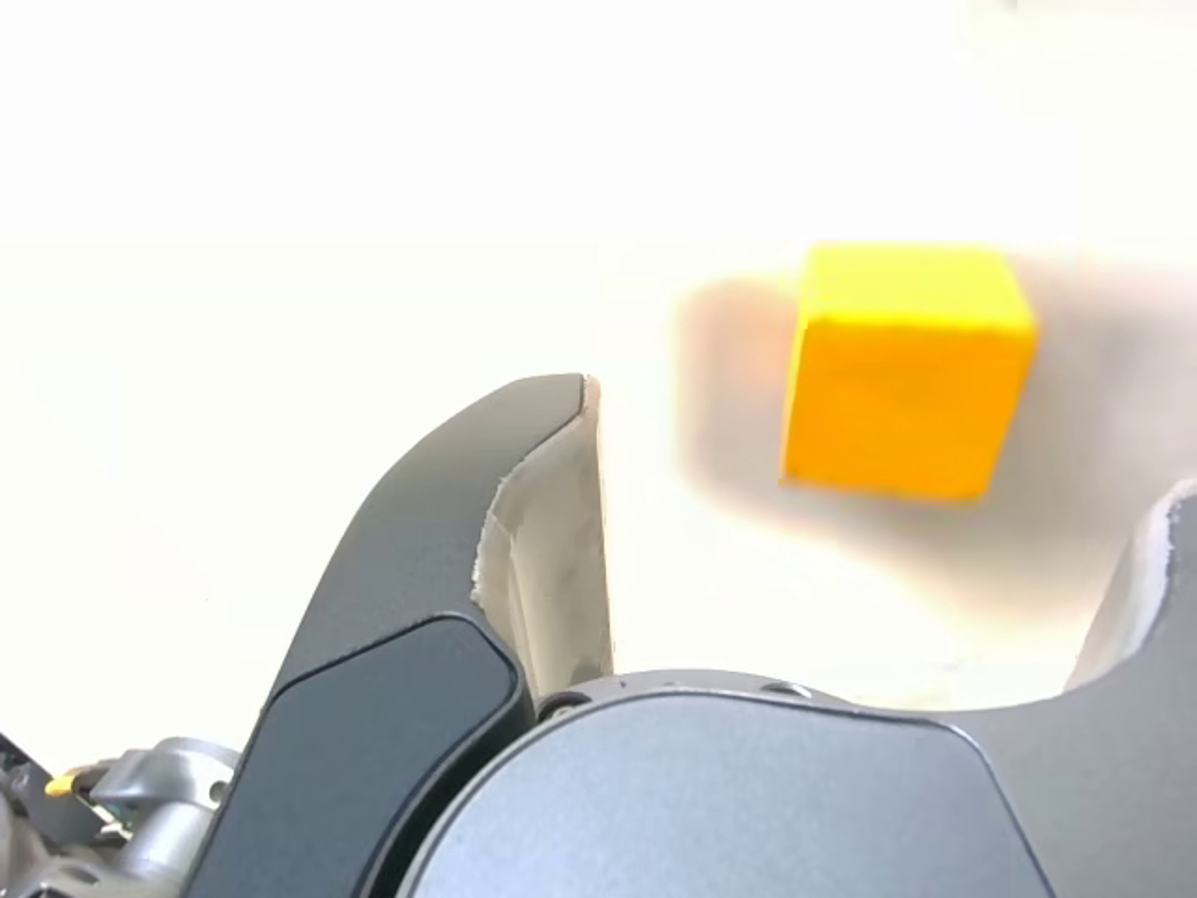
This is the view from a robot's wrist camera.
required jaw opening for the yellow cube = 41 millimeters
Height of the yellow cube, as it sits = 43 millimeters
